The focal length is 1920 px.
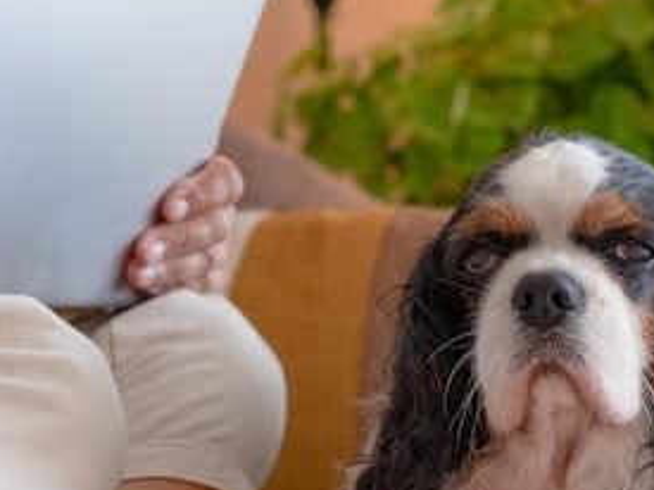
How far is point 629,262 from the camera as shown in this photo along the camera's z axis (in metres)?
1.45

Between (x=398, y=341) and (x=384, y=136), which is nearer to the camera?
(x=398, y=341)

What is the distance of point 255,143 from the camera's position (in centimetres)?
238

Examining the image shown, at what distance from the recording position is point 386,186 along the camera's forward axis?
112 inches

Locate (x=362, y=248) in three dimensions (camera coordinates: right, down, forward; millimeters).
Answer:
(39, 4, 2097)

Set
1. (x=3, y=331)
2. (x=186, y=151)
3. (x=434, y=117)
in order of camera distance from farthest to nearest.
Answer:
(x=434, y=117) > (x=186, y=151) > (x=3, y=331)

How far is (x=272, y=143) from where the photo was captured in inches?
95.3

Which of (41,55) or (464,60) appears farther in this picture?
(464,60)

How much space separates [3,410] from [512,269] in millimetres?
409

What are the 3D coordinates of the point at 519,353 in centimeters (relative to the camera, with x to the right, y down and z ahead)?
(14, 8, 140)

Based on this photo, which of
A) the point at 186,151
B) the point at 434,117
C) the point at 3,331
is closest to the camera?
the point at 3,331

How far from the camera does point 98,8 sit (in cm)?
133

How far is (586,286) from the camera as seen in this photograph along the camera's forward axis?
1.40 metres

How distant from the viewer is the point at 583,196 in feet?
4.76

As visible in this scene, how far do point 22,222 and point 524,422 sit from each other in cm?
40

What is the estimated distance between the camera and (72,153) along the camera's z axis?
54.1 inches

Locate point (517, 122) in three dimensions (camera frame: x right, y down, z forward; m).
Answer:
(0.26, -0.17, 2.64)

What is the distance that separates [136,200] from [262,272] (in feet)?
2.10

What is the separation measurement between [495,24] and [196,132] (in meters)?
1.25

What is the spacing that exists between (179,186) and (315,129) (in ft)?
4.66

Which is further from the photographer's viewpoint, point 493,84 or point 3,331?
point 493,84

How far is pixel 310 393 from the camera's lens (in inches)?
80.7

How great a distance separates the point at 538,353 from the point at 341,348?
68 cm
